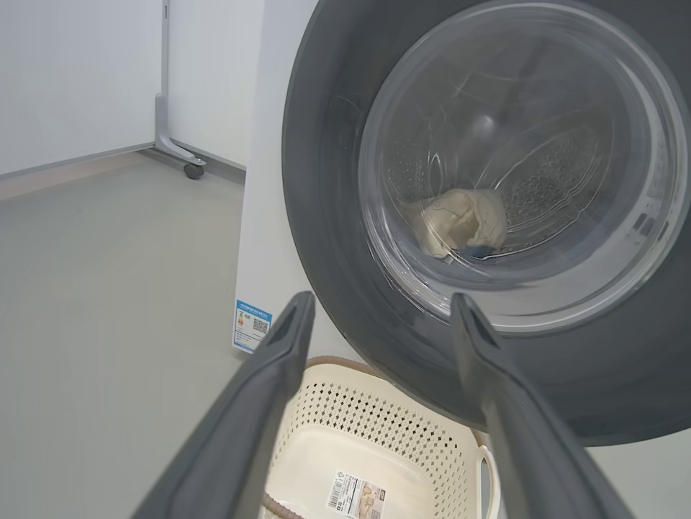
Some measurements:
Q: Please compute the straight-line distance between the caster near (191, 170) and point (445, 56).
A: 111.9 cm
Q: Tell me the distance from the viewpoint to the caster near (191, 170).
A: 126.7 cm
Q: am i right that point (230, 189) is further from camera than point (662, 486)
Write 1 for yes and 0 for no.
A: 1
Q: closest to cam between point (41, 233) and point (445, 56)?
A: point (445, 56)
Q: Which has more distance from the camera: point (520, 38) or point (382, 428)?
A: point (382, 428)
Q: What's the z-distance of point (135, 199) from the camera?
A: 109.2 cm
